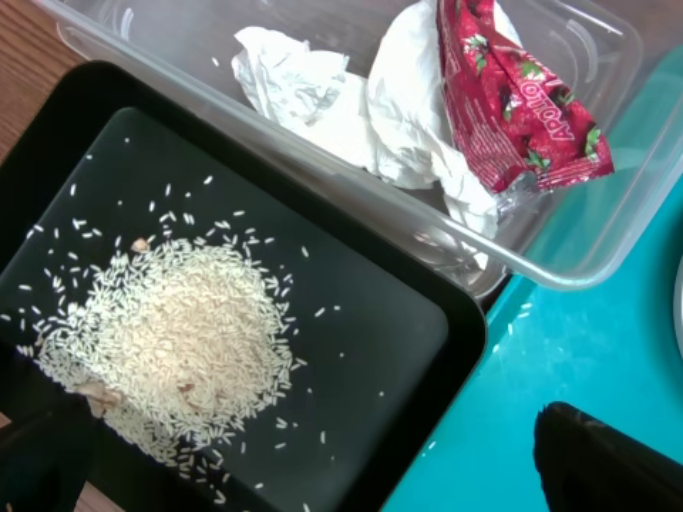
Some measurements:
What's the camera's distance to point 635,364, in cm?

Around 26.3 cm.

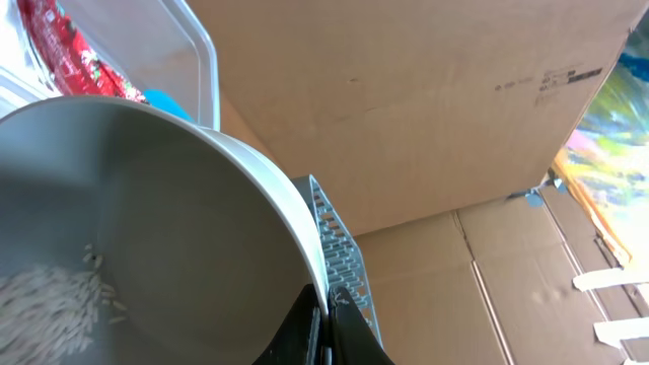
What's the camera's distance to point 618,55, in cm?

Around 68.1 cm.

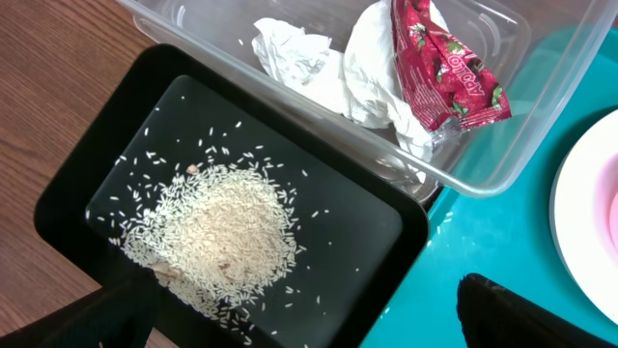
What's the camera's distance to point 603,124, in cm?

Around 23.5 cm.

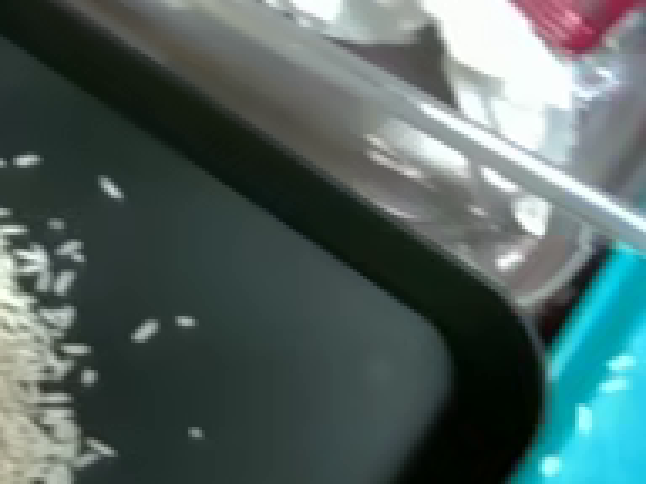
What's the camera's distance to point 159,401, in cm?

Around 26.6 cm.

